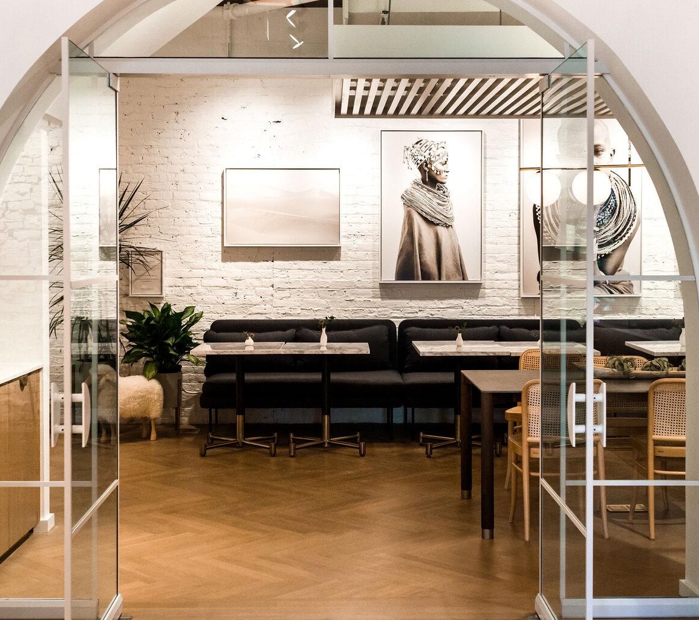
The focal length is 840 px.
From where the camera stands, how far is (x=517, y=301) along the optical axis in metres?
8.92

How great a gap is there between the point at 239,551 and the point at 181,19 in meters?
2.89

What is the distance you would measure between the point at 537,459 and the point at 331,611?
1724mm

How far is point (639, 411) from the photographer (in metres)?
3.89

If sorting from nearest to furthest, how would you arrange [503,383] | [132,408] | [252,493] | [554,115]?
[554,115] → [503,383] → [252,493] → [132,408]

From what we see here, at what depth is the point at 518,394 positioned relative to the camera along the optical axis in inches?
203

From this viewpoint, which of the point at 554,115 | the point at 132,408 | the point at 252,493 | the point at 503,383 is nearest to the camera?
the point at 554,115

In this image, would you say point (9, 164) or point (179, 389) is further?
point (179, 389)

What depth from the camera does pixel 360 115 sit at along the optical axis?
6.00m

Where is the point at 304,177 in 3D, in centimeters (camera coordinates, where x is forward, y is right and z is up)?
(872, -47, 139)

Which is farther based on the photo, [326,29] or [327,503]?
[327,503]

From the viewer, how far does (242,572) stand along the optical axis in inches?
176

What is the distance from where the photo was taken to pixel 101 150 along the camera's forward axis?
3497 mm

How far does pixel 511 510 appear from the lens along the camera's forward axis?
535 centimetres

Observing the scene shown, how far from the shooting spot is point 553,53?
3.82 metres

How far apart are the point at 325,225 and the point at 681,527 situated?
5493mm

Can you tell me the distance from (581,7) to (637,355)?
1.55m

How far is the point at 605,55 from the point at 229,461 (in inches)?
185

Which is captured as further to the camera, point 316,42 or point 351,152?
point 351,152

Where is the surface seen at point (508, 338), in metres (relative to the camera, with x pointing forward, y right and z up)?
(8.40, 1.59, -0.28)

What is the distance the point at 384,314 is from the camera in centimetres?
890

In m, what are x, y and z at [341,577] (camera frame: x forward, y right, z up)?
(4.38, -0.04, -1.39)

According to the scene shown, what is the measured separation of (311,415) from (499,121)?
3.63 meters
